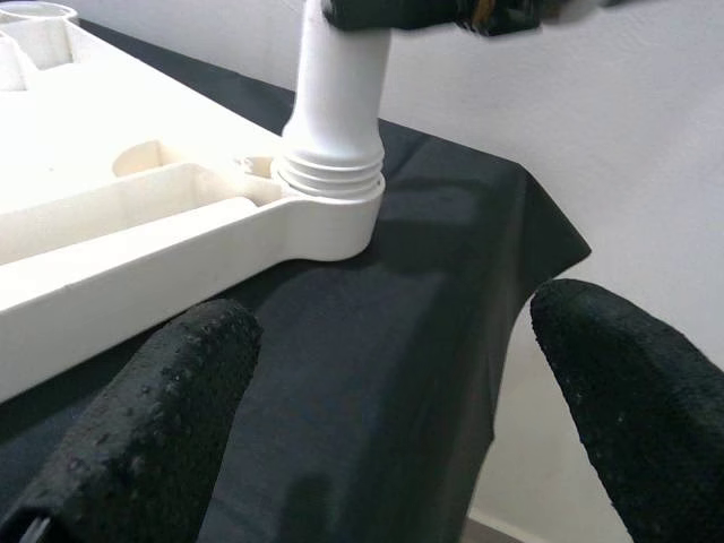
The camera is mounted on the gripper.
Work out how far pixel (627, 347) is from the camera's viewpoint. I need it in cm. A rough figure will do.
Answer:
7 centimeters
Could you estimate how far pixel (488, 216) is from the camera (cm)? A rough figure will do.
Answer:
35 centimeters
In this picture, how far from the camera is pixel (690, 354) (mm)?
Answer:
69 millimeters
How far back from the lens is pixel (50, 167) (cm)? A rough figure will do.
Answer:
27 centimeters
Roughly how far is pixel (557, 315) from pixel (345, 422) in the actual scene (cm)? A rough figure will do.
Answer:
11 centimeters
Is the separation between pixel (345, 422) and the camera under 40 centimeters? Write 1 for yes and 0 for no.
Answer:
1
